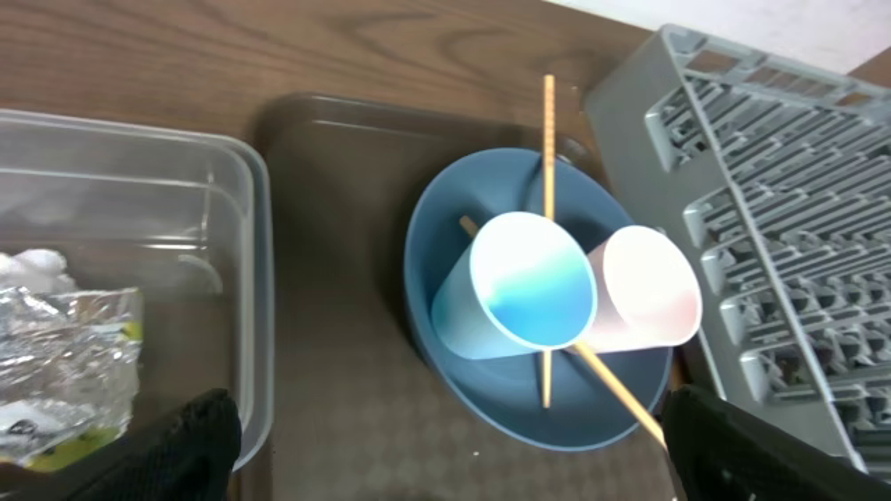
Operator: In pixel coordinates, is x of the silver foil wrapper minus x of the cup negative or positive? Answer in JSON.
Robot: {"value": "negative"}
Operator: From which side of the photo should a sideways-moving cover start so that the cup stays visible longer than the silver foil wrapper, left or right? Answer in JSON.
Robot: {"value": "left"}
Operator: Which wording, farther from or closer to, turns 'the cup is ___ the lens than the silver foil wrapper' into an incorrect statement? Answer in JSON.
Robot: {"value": "closer to"}
